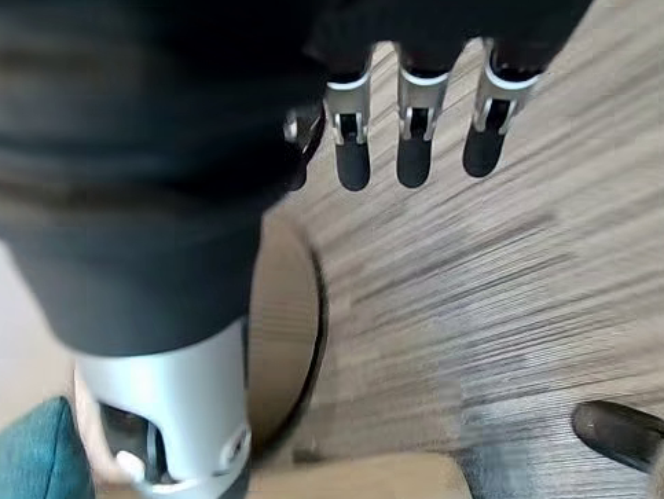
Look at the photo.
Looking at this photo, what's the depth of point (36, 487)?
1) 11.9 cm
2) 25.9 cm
2

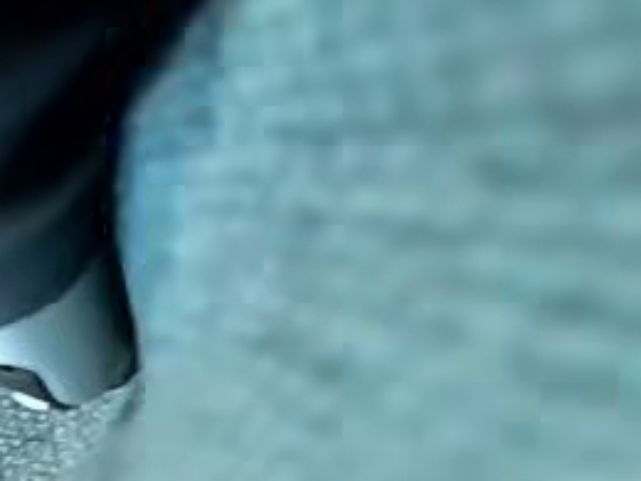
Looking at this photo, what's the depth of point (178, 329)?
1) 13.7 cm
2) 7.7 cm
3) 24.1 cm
2

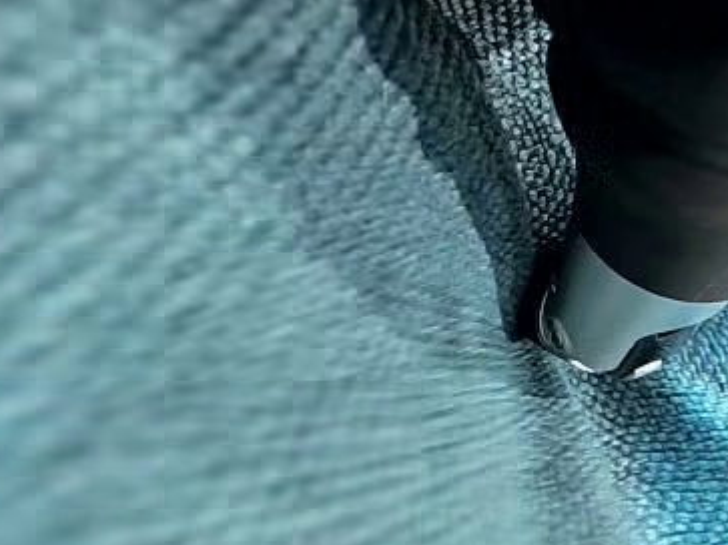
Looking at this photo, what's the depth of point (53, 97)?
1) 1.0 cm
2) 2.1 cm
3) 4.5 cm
3

